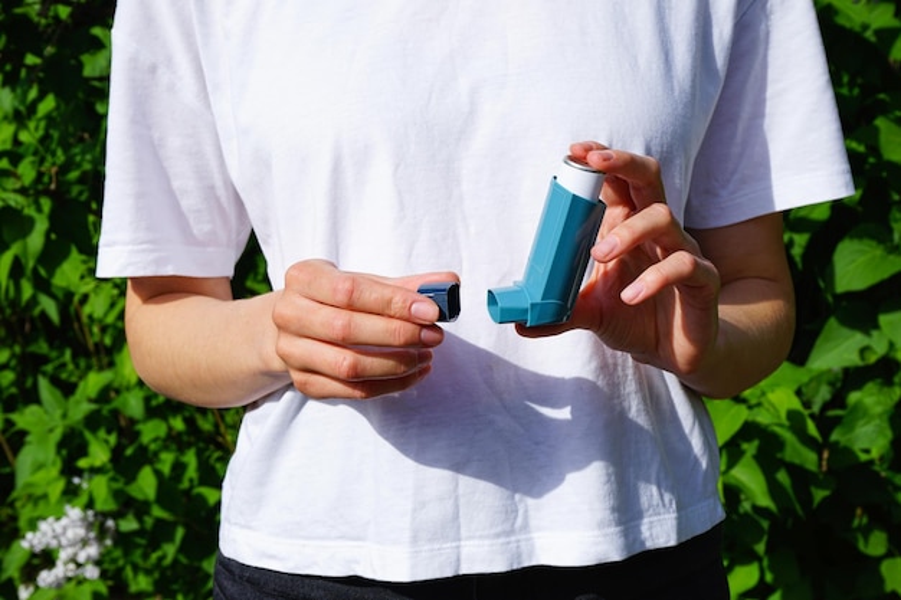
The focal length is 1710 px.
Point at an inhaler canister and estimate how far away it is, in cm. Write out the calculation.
Position in the image: (556, 251)
Edge pixels: (524, 323), (592, 169)
Size in the image = √((592 - 524)² + (323 - 169)²) = 168 px
Physical size ≈ 8.4 cm
Distance from the camera = focal length · physical size / size in the image = 1710 · 8.4 / 168 = 85.5 cm
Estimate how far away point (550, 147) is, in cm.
92.0
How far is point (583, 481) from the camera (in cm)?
93.1
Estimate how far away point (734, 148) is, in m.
1.018
